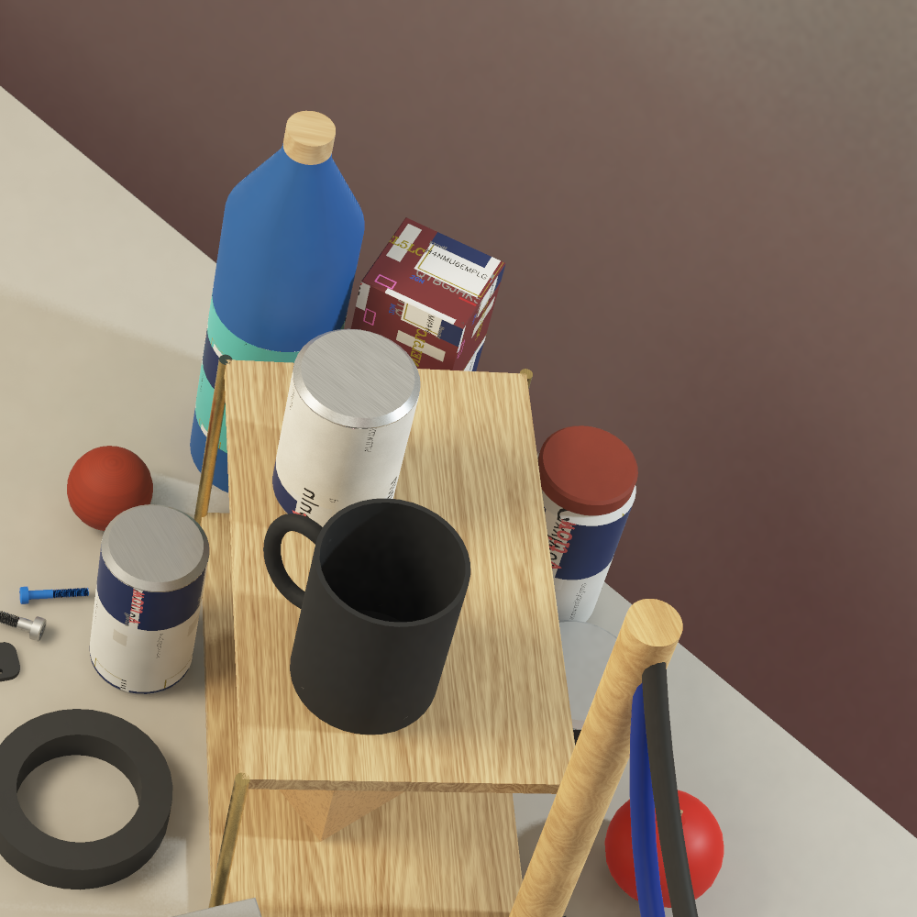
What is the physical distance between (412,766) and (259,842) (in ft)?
0.582

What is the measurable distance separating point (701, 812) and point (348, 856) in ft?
0.719

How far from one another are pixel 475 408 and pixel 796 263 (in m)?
0.404

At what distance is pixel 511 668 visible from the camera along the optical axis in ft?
5.003

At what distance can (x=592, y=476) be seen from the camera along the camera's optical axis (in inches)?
65.15

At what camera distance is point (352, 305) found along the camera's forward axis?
7.764ft

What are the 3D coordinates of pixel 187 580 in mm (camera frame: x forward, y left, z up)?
(1585, 164, -74)

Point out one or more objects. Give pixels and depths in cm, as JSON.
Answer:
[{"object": "mug", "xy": [381, 582], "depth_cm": 150.6}, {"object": "jar", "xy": [584, 511], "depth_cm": 164.8}]

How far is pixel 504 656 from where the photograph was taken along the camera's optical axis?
5.019 ft

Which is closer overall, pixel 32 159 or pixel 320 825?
pixel 320 825

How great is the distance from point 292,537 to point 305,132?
0.797ft

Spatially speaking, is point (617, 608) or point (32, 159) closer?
point (617, 608)

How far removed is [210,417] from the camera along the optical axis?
167.5 centimetres

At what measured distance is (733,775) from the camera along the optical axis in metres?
1.710

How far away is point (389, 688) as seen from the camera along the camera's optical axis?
1444 mm

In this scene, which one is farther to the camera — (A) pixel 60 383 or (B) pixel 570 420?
(B) pixel 570 420

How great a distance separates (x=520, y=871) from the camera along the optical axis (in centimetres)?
162.6

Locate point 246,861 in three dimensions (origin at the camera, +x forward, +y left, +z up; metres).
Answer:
(1.597, 0.130, -0.246)
